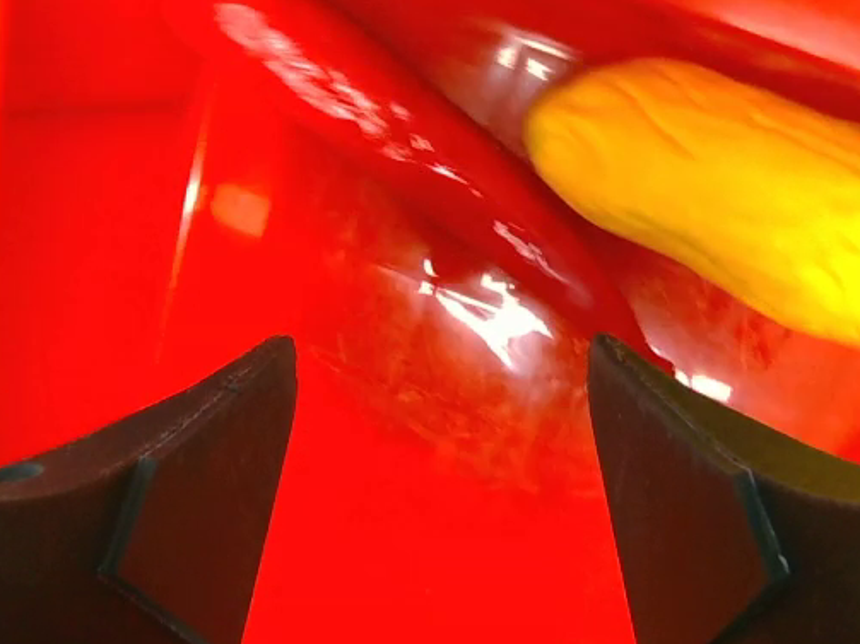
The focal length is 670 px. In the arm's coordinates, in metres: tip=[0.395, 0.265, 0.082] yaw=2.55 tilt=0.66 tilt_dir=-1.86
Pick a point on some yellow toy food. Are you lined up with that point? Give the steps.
Yellow toy food: at (847, 234)
Going straight down, the gripper lands at: (487, 280)
Offset right in the image ≈ 0.084 m
Offset up in the image ≈ 0.027 m
Image right, in the arm's axes = (cos(yaw), sin(yaw)) = (cos(2.55), sin(2.55)) = (-0.830, 0.558)
Image up, in the arm's axes = (-sin(yaw), cos(yaw)) = (-0.558, -0.830)
Move = offset right × image right + offset up × image up = 0.084 × (-0.830, 0.558) + 0.027 × (-0.558, -0.830) = (-0.085, 0.024) m
New position = tip + move = (0.395, 0.265) + (-0.085, 0.024) = (0.310, 0.289) m
Length of the move = √((-0.085)² + 0.024²) = 0.088 m
Lined up (within 0.02 m)? 0.088 ≥ 0.02, so no
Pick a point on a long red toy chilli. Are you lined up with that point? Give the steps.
Long red toy chilli: at (330, 77)
Going straight down, the gripper lands at: (487, 280)
Offset right in the image ≈ -0.035 m
Offset up in the image ≈ 0.060 m
Image right, in the arm's axes = (cos(yaw), sin(yaw)) = (cos(2.55), sin(2.55)) = (-0.830, 0.558)
Image up, in the arm's axes = (-sin(yaw), cos(yaw)) = (-0.558, -0.830)
Move = offset right × image right + offset up × image up = -0.035 × (-0.830, 0.558) + 0.060 × (-0.558, -0.830) = (-0.004, -0.069) m
New position = tip + move = (0.395, 0.265) + (-0.004, -0.069) = (0.391, 0.196) m
Length of the move = √((-0.004)² + (-0.069)²) = 0.069 m
Lined up (within 0.02 m)? 0.069 ≥ 0.02, so no
